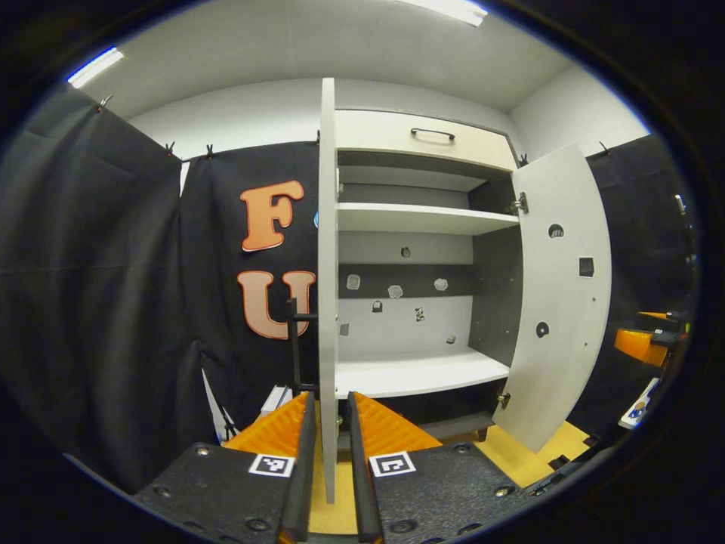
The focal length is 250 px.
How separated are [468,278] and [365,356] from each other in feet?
1.56

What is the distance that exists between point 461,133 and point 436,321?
67.4cm

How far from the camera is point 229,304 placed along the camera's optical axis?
0.92m

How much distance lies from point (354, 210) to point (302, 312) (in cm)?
60.4

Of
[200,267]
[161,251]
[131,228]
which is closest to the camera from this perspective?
[131,228]

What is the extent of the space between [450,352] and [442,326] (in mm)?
109

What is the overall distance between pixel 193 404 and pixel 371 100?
1905 millimetres

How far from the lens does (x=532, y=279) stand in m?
0.48

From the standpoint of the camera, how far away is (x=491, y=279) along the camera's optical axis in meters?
0.70

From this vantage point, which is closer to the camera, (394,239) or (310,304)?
(394,239)

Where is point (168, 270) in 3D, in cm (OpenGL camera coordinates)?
(-77.9, 1.3, -74.9)

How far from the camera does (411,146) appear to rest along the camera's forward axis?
18.85 inches

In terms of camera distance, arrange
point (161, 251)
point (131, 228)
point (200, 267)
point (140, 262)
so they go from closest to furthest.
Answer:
point (131, 228), point (140, 262), point (161, 251), point (200, 267)

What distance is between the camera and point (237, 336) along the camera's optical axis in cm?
93.5

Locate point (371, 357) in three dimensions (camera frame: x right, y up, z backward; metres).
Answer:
(0.035, -0.321, -0.761)

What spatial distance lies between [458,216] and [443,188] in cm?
29.8

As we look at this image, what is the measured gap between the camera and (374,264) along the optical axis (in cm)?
76.5

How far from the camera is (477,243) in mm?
774

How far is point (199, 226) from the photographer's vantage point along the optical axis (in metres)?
0.88

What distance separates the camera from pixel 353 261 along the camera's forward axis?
0.75 meters

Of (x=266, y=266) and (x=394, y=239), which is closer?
(x=394, y=239)

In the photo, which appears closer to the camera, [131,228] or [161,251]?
[131,228]

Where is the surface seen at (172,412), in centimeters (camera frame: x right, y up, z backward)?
(-72.0, -63.3, -56.7)
